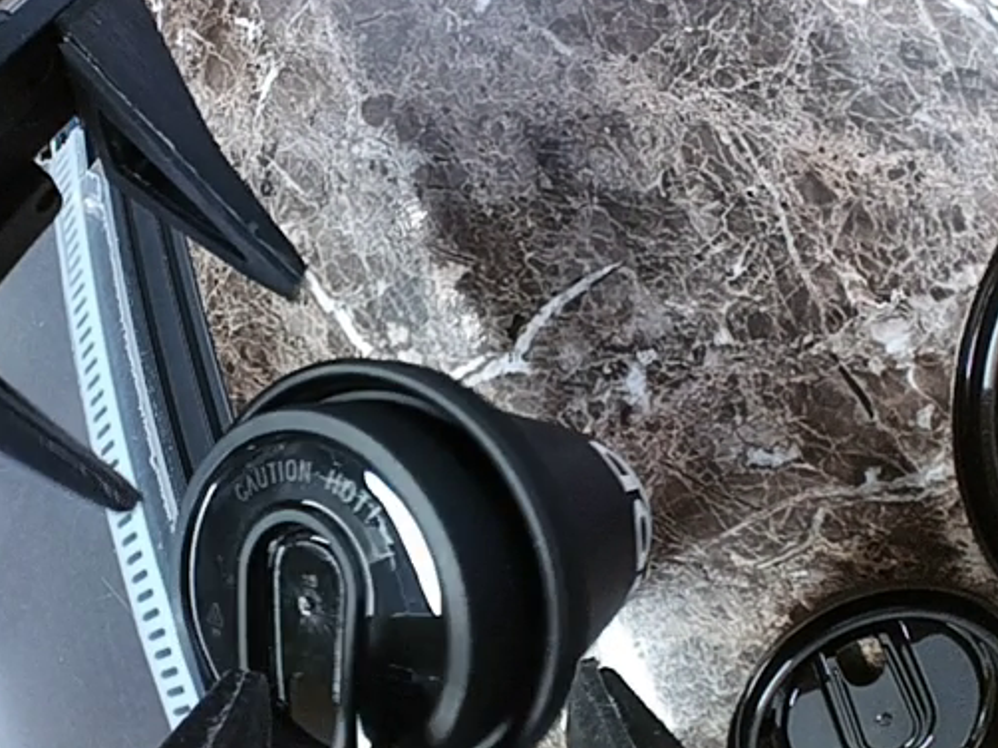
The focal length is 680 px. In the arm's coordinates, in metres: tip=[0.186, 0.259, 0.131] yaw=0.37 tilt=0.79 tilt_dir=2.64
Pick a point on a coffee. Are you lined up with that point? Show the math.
Coffee: at (456, 556)
Spot straight below the gripper: (423, 700)
Offset right in the picture ≈ 0.006 m
Offset up in the picture ≈ 0.023 m
Picture right, in the arm's axes = (cos(yaw), sin(yaw)) = (cos(0.37), sin(0.37)) = (0.932, 0.362)
Picture up, in the arm's axes = (-sin(yaw), cos(yaw)) = (-0.362, 0.932)
Move = offset right × picture right + offset up × picture up = 0.006 × (0.932, 0.362) + 0.023 × (-0.362, 0.932) = (-0.003, 0.024) m
Target = tip + move = (0.186, 0.259) + (-0.003, 0.024) = (0.183, 0.283) m
Length of the move = √((-0.003)² + 0.024²) = 0.024 m
Lined up (within 0.02 m)? 0.024 ≥ 0.02, so no
